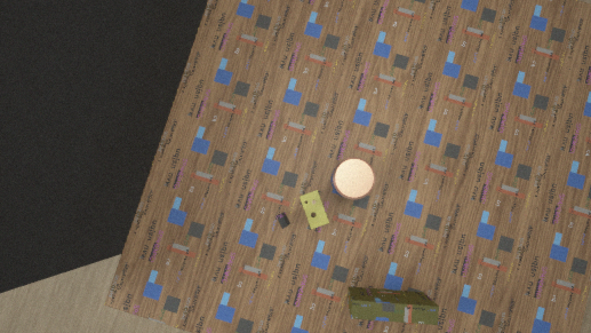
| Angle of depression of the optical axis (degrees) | 84 deg |
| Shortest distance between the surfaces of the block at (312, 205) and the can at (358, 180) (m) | 0.030 m |
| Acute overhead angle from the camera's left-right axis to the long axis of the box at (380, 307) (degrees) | 4 deg |
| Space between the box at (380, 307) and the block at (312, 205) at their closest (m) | 0.132 m |
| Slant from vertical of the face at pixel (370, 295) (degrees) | 0 deg |
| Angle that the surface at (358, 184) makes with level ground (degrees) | 0 deg |
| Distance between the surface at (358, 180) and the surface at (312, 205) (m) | 0.127 m |
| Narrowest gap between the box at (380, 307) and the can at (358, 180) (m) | 0.174 m |
